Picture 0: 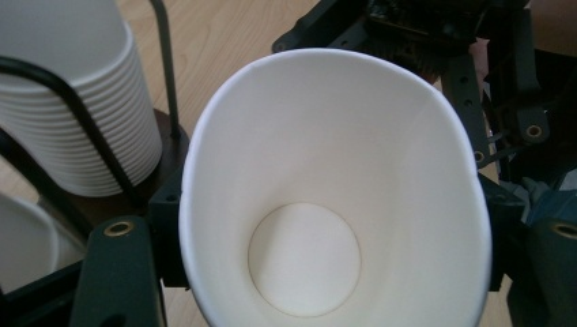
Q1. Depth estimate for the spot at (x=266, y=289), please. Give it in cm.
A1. Approximately 11.9 centimeters.

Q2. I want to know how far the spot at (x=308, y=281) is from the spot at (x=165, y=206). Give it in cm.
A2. Best guess: 7.1 centimeters.

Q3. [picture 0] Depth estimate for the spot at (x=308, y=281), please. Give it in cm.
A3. Depth: 11.8 centimeters.

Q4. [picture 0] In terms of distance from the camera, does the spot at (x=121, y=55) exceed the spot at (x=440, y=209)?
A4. Yes.

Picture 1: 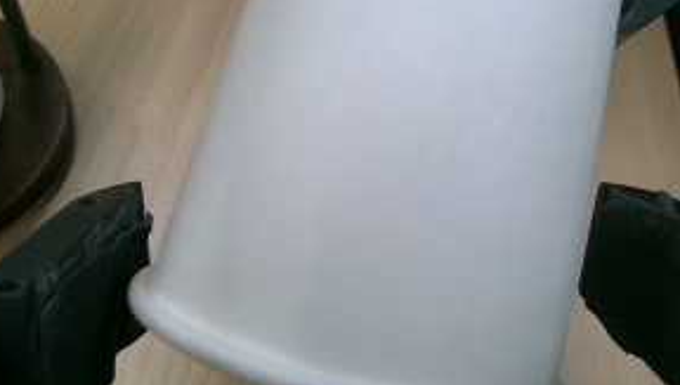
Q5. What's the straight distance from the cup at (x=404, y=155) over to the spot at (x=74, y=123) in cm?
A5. 18.3 centimeters or so.

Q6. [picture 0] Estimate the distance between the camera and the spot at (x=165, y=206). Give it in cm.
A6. 6.9 centimeters from the camera.

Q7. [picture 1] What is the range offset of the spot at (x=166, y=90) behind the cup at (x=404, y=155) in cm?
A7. Around 16.1 centimeters, I think.

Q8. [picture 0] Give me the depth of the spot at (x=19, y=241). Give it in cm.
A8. 11.6 centimeters from the camera.

